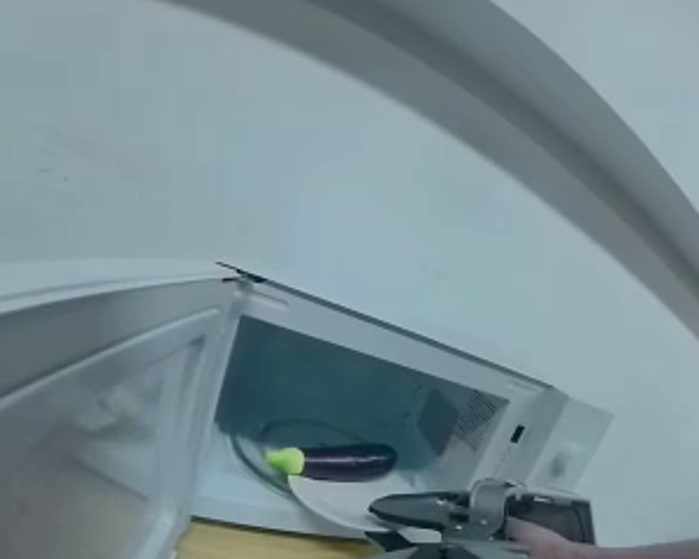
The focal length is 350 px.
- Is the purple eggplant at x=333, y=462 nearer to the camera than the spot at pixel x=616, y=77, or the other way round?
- The nearer one is the purple eggplant at x=333, y=462.
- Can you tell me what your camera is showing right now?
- A gripper is in front of an open white microwave that has a dark purple eggplant with a green end and a white plate inside it.
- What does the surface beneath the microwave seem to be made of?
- Light-coloured wood
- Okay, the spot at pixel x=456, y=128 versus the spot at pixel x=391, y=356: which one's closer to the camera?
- The spot at pixel x=391, y=356, I think.
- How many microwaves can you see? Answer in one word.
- One
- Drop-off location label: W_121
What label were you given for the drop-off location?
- The drop-off location label is W_121.
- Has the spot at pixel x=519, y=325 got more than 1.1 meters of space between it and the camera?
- no
